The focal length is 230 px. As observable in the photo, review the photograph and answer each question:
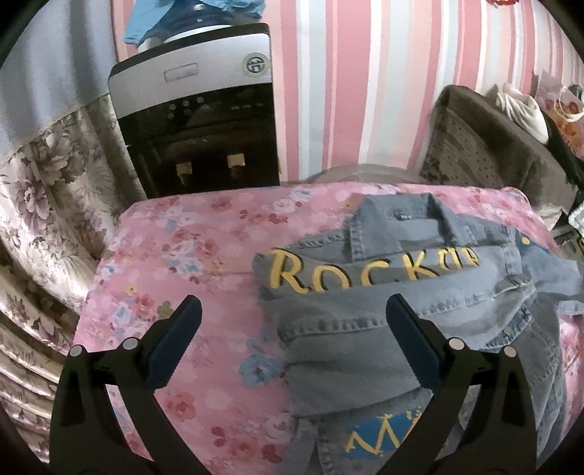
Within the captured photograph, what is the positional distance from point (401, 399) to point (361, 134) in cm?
82.5

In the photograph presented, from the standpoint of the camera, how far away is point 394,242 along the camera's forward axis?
10.68 inches

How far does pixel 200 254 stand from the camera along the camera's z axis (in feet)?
0.961

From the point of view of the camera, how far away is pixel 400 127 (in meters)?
0.735

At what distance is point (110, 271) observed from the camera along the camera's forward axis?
27.0cm

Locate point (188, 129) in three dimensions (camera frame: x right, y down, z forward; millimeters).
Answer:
(-215, -219, 397)

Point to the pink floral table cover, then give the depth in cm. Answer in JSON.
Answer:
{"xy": [175, 249], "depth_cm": 30.1}

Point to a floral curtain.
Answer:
[44,205]

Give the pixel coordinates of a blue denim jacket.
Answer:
(383, 329)

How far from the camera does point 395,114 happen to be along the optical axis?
2.285 feet

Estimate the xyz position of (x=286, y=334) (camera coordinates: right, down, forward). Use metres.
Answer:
(-0.005, 0.089, 0.190)

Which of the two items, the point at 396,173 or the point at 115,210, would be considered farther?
the point at 396,173

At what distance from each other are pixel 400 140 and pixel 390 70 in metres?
0.298

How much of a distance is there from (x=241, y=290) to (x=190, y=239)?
12.4 cm

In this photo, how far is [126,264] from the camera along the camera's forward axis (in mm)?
280

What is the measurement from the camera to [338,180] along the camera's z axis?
83.2 centimetres

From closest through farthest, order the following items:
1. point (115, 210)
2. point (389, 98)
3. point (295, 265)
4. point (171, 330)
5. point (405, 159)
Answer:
point (171, 330)
point (295, 265)
point (115, 210)
point (389, 98)
point (405, 159)

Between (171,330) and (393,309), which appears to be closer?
(171,330)

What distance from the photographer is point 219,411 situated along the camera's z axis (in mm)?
157

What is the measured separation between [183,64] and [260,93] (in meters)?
0.165
